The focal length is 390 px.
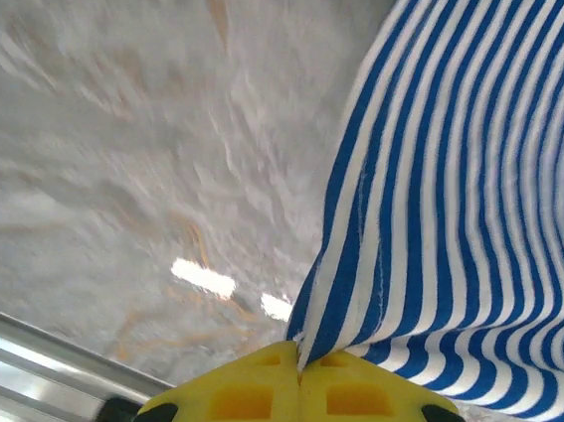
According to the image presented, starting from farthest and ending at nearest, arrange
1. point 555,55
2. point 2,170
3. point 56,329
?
point 56,329 → point 2,170 → point 555,55

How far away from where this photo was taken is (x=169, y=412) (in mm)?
60

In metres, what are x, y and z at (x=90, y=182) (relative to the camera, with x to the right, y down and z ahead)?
(-0.130, -0.020, 0.268)

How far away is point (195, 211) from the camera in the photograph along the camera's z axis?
0.271 metres

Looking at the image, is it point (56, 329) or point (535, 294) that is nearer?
point (535, 294)

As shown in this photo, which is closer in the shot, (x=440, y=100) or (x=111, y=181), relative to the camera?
(x=440, y=100)

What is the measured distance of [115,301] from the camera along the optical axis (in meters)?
0.283

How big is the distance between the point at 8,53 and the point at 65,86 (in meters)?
0.040

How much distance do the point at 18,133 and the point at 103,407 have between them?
0.683 feet

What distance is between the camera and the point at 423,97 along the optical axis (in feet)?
0.795

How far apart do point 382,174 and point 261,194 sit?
0.082 meters

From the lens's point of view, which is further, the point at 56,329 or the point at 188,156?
the point at 56,329

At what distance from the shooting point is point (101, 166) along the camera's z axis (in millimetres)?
266

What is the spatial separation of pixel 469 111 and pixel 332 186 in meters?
0.098

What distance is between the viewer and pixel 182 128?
0.261 m

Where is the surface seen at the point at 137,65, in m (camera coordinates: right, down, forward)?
(-0.093, -0.094, 0.254)

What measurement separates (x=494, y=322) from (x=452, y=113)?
0.135 meters

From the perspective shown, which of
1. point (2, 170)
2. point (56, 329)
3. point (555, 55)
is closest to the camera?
point (555, 55)

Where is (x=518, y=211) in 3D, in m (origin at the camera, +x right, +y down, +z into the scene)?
(0.156, 0.000, 0.251)

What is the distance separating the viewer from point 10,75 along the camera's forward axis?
0.841 feet

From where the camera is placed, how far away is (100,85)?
25.7 cm

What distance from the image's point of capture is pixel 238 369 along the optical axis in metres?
0.075

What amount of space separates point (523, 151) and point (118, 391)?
1.107ft
